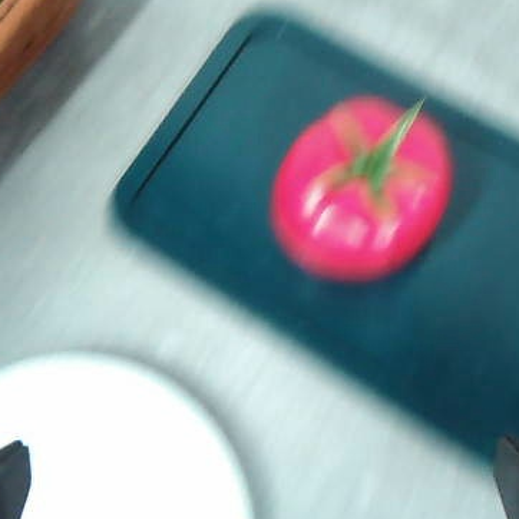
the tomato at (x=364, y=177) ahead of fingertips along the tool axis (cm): 18
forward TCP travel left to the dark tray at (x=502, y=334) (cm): 19
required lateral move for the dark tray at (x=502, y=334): right
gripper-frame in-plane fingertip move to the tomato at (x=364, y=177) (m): right by 0.04 and up by 0.02
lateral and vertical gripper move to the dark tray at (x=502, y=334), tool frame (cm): right by 12 and down by 6
